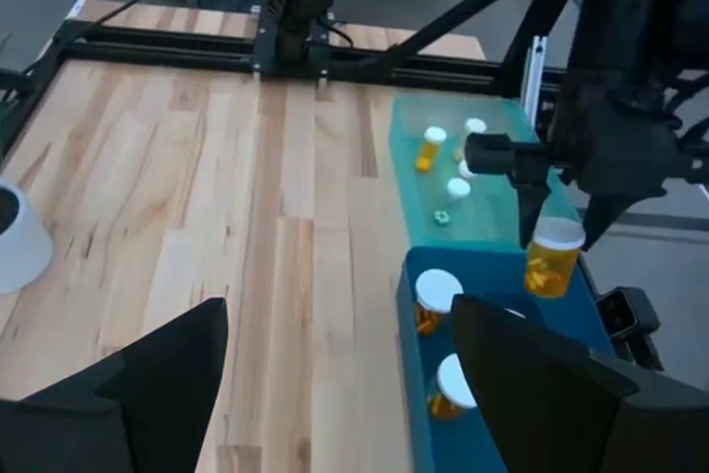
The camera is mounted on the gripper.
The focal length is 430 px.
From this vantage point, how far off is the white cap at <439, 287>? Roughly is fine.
16 inches
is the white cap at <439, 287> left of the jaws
No
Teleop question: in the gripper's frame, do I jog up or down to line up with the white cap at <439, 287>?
Down
